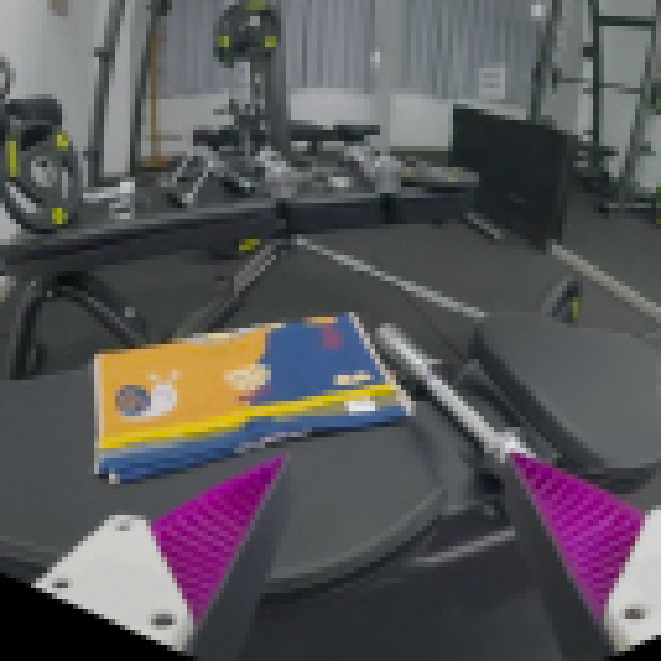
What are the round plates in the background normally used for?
Adding weight for strength training
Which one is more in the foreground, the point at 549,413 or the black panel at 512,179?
the point at 549,413
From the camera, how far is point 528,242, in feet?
about 8.2 feet
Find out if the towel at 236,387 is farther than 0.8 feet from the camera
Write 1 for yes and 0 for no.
1
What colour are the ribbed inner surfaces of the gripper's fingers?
They are bright purple.
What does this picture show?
It shows a gripper with two fingers in front of a folded, patterned cloth on a padded bench, with exercise equipment in the background.
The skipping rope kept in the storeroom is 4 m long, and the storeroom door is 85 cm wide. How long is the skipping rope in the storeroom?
4 m
